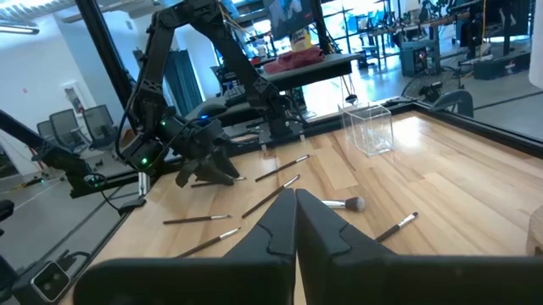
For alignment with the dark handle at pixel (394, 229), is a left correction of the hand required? Nope.
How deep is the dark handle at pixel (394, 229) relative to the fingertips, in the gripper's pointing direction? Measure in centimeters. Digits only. 19.8
